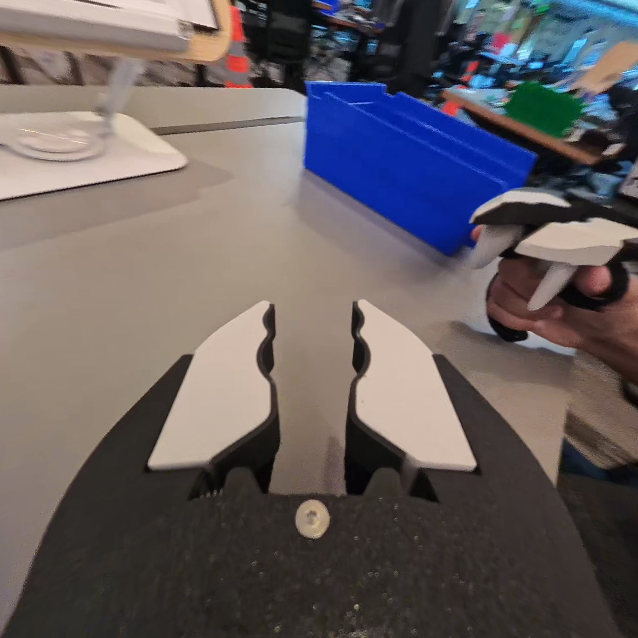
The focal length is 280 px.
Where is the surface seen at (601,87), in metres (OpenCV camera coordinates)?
(1.643, -1.341, 1.677)

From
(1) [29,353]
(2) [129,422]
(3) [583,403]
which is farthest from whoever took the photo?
(3) [583,403]

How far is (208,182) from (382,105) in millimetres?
358

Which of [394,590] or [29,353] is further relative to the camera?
[29,353]

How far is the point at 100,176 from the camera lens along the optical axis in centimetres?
29.9

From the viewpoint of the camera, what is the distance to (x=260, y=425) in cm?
6.9

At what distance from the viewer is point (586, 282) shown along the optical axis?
0.603 ft

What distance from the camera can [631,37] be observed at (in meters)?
4.104

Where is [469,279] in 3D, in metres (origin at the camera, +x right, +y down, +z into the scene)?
(0.187, -0.048, 0.353)

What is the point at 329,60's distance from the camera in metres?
3.845

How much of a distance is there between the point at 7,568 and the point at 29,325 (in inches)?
5.36

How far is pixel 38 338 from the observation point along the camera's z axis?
18.0 cm

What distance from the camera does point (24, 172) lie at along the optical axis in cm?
27.2

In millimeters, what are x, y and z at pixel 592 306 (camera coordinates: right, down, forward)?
(189, -8, 196)

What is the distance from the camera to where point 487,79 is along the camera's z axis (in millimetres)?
4545

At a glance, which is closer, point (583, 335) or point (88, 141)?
point (583, 335)

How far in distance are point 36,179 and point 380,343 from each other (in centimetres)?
37.0

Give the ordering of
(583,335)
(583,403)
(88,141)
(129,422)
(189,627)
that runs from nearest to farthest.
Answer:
(189,627) < (129,422) < (583,335) < (88,141) < (583,403)

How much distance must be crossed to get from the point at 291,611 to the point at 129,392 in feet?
0.580

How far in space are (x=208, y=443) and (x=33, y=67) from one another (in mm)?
3341

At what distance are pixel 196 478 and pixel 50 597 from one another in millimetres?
24

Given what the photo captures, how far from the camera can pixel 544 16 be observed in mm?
4578

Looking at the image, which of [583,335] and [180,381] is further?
[583,335]
